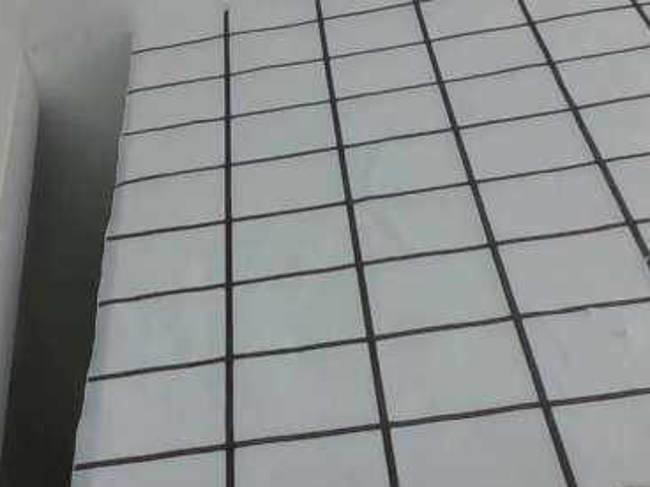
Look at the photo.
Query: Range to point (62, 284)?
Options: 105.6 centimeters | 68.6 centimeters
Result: 68.6 centimeters
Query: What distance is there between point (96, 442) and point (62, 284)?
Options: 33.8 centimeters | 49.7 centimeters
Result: 33.8 centimeters
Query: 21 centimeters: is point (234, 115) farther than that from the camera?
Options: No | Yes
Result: Yes
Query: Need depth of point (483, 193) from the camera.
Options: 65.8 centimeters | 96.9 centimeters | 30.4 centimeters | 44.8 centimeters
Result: 44.8 centimeters
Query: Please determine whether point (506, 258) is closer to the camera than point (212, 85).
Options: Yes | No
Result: Yes
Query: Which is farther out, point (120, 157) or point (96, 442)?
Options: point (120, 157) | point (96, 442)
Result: point (120, 157)
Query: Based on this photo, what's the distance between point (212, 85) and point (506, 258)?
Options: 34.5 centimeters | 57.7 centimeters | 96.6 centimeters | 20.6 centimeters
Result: 20.6 centimeters
